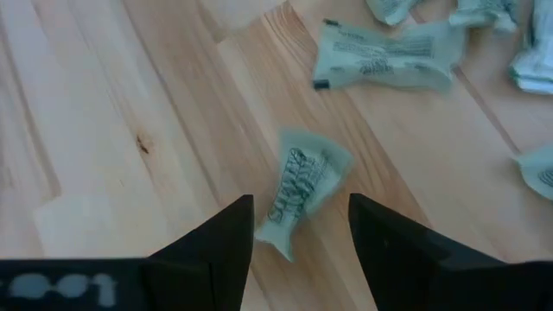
Q: Alignment to the pale green Stevia packet at x=479, y=13, two components please: lateral and vertical. In centimetres, please.
A: 7.3 cm right, 7.3 cm up
